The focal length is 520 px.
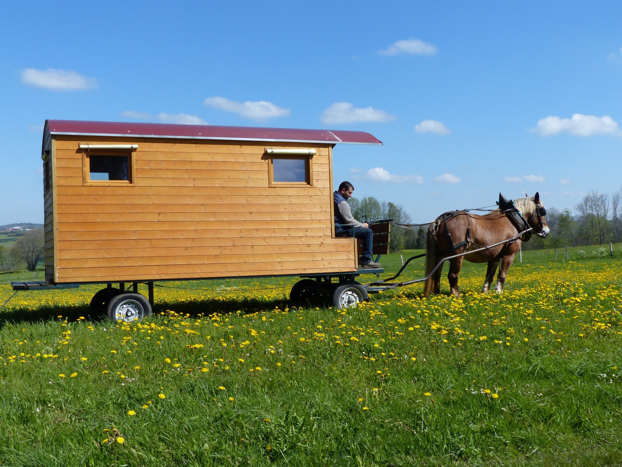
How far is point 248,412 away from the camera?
4375 millimetres

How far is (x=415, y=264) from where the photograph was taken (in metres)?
38.7

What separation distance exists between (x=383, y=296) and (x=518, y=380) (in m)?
7.39

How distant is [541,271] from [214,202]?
18324mm

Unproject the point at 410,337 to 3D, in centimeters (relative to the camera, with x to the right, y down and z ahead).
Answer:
(134, 140, 694)

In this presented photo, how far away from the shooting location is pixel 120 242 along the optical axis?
9.13 meters

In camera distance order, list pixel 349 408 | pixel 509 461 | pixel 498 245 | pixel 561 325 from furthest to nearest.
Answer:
pixel 498 245 > pixel 561 325 > pixel 349 408 > pixel 509 461

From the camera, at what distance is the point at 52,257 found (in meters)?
9.28

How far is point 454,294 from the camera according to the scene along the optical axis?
451 inches

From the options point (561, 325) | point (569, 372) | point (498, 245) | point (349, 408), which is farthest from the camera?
point (498, 245)

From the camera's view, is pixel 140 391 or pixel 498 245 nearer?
pixel 140 391

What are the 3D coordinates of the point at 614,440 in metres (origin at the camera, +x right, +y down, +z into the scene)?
(2.35, 1.60, 4.00)

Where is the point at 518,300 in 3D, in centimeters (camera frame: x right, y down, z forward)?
(405, 131, 1007)

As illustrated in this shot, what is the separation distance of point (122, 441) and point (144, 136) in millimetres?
6538

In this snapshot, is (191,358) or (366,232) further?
(366,232)

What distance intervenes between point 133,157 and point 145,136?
43cm

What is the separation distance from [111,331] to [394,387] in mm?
4905

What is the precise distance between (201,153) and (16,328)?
4.34 m

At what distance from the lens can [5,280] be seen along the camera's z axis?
162 feet

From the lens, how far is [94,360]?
6.21 m

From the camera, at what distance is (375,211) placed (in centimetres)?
5956

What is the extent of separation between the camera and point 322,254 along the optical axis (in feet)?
33.9

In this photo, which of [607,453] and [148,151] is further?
[148,151]
